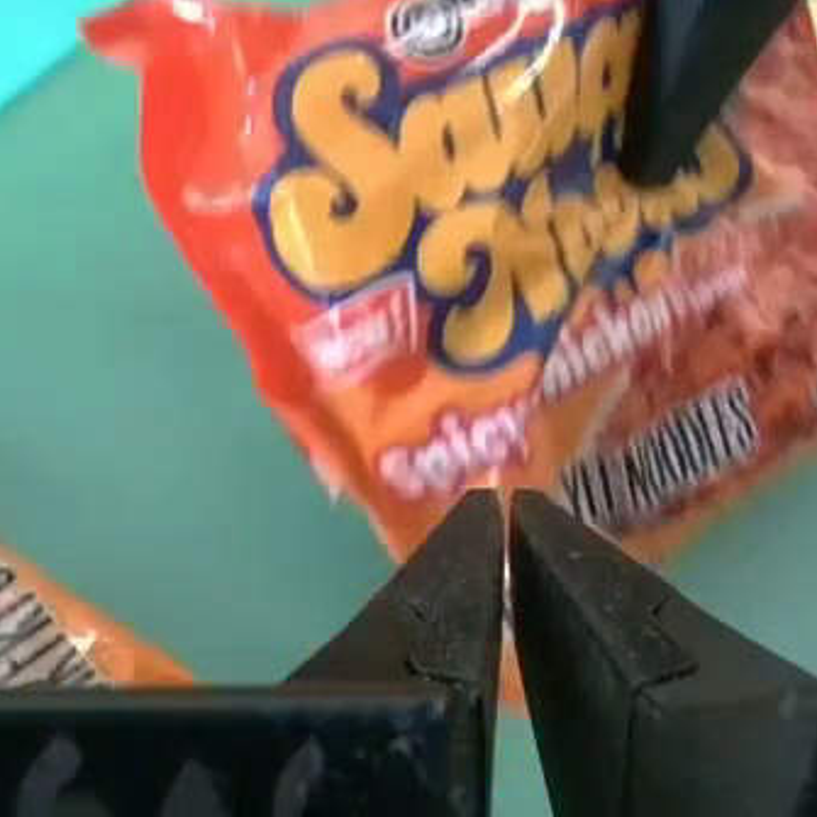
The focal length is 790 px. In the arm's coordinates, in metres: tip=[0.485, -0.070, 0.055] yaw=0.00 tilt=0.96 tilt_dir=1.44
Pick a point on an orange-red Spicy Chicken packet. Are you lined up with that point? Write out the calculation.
Orange-red Spicy Chicken packet: at (520, 320)
Where the gripper would land, going straight down: (433, 644)
Offset right in the picture: about 0.000 m
Offset up in the picture: about 0.027 m
Picture right, in the arm's axes = (cos(yaw), sin(yaw)) = (cos(0.00), sin(0.00)) = (1.000, 0.000)
Picture up, in the arm's axes = (-sin(yaw), cos(yaw)) = (0.000, 1.000)
Move = offset right * picture right + offset up * picture up = 0.000 * (1.000, 0.000) + 0.027 * (0.000, 1.000) = (0.000, 0.027) m
New position = tip + move = (0.485, -0.070) + (0.000, 0.027) = (0.485, -0.043) m
Length of the move = sqrt(0.000^2 + 0.027^2) = 0.027 m
Lined up (within 0.02 m)? 0.027 >= 0.02, so no
